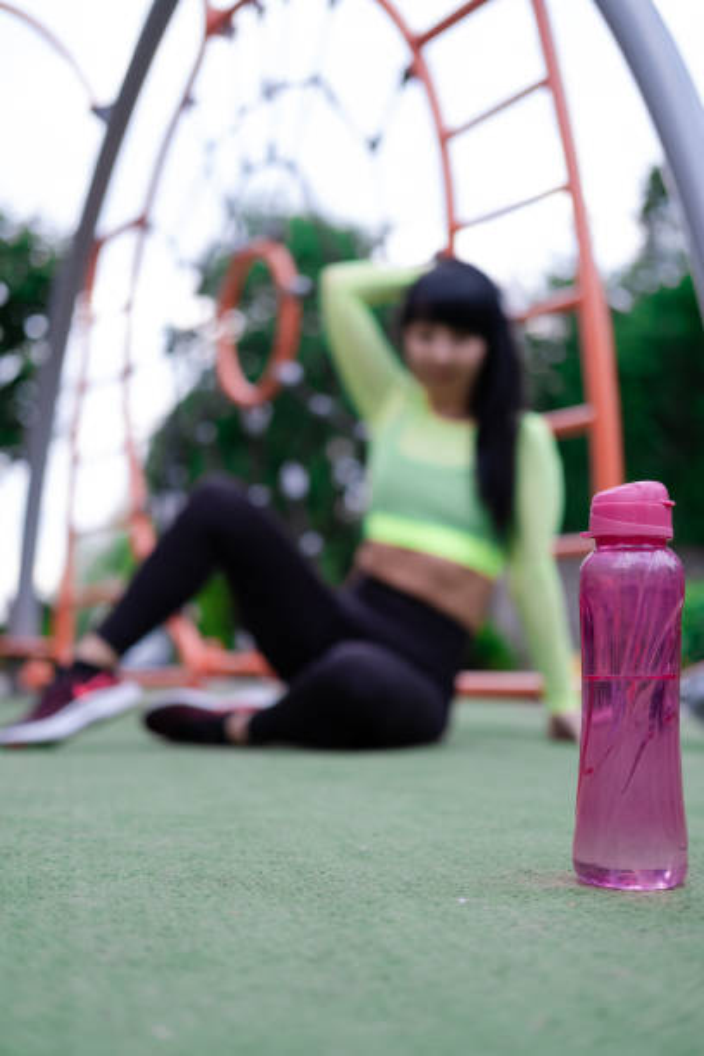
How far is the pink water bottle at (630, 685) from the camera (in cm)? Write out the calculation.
Edges: (632, 481), (632, 889)
True span ≈ 28.8 cm
Span in pixels = 889 - 481 = 408 px
Focal length ≈ 1120 px
Distance = focal length × true span / span in pixels = 1120 × 28.8 / 408 = 79.1 cm
